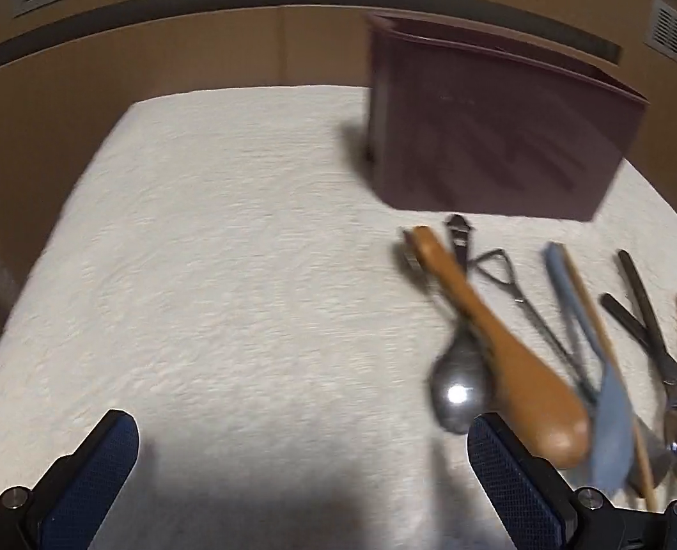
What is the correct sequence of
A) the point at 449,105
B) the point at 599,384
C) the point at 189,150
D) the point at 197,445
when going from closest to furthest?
the point at 197,445 → the point at 599,384 → the point at 449,105 → the point at 189,150

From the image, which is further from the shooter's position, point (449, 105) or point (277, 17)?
point (277, 17)

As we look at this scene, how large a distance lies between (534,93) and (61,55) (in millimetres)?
457

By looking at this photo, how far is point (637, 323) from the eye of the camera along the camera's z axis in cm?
18.1

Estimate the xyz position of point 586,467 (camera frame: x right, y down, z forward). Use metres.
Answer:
(0.108, 0.079, 0.128)

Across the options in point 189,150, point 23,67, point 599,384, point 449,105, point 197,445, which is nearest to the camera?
point 197,445

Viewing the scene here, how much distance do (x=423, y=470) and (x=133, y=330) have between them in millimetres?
137

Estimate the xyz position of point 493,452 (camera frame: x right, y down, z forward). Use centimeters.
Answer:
(4.3, 4.7, 9.3)

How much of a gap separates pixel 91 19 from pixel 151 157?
0.737 feet

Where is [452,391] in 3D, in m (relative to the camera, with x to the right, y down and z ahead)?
(0.047, 0.046, 0.150)

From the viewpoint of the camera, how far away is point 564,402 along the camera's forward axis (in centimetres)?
12.8

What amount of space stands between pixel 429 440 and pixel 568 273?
0.458 feet

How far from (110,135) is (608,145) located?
40.0cm

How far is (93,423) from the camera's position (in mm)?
127

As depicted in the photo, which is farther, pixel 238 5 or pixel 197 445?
pixel 238 5

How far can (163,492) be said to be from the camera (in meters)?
0.114

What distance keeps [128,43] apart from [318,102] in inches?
8.62

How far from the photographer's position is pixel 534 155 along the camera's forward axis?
210mm

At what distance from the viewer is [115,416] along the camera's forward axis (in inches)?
3.61

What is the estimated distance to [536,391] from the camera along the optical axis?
132 mm

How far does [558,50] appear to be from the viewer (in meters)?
0.372

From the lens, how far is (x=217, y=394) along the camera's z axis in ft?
0.473

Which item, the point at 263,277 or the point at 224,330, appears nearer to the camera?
the point at 224,330
